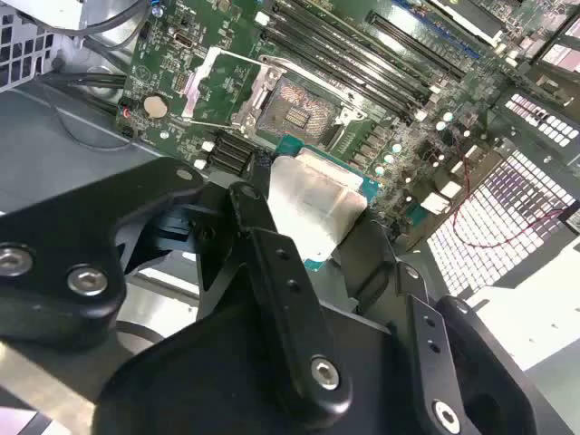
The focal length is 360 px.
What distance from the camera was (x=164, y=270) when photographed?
0.757ft

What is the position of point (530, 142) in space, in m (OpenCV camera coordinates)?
(0.191, -0.058, 0.280)

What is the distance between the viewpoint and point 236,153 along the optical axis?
0.34 m

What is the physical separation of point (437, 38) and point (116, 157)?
10.96 inches

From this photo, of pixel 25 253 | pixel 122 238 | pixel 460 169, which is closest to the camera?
pixel 25 253

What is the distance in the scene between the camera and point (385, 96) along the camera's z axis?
1.002 ft

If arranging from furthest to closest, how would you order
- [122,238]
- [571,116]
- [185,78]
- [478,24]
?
[185,78], [571,116], [478,24], [122,238]

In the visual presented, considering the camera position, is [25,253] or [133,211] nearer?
[25,253]

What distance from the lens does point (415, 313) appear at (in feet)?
0.31

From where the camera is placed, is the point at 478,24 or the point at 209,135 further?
the point at 209,135

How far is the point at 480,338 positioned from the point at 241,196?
0.08 m

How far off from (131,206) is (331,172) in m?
0.08

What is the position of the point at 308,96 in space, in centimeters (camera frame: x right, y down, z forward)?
(1.7, -10.1, 30.4)

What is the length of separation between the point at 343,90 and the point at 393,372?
26.5 centimetres

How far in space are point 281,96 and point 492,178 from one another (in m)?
0.19

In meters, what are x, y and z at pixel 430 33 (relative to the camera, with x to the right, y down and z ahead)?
(0.111, -0.141, 0.277)

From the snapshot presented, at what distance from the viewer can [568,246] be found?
0.691 feet

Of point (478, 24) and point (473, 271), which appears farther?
point (473, 271)

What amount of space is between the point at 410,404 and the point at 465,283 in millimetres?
245

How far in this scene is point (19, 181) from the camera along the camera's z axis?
23.6 centimetres

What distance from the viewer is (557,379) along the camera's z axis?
3.941 feet

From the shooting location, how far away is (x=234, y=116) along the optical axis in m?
0.32

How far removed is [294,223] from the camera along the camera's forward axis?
14.9 centimetres
